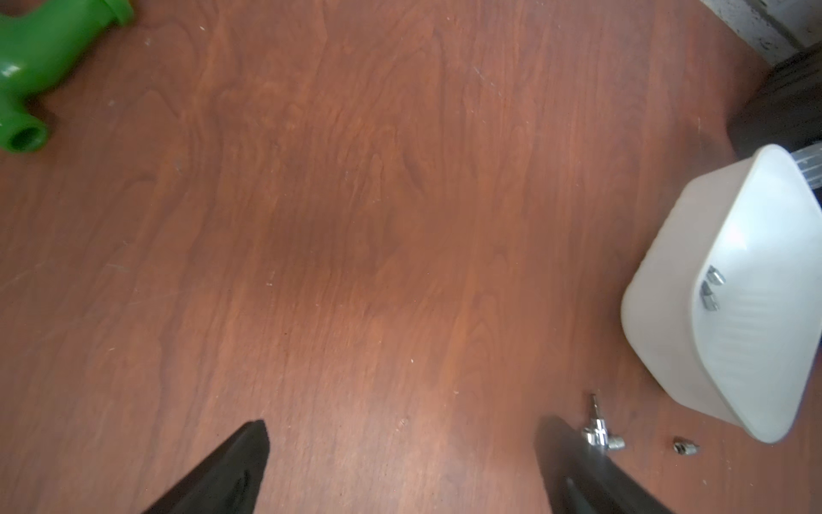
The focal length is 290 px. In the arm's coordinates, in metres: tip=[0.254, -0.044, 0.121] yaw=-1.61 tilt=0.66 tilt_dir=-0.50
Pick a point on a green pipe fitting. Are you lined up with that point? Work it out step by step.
Green pipe fitting: pixel (67, 25)
Going straight down, the gripper lands at: (354, 359)
Error right in the image ≈ -0.152 m
Error up in the image ≈ 0.168 m
Image right, in the arm's axes = (cos(yaw), sin(yaw)) = (cos(-1.61), sin(-1.61)) = (-0.039, -0.999)
Image up, in the arm's axes = (-sin(yaw), cos(yaw)) = (0.999, -0.039)
Move = error right × image right + error up × image up = -0.152 × (-0.039, -0.999) + 0.168 × (0.999, -0.039) = (0.174, 0.145) m
Goal = tip + move = (0.254, -0.044) + (0.174, 0.145) = (0.428, 0.101) m
Length of the move = √(0.174² + 0.145²) = 0.226 m
Lined up (within 0.02 m)? 0.226 ≥ 0.02, so no
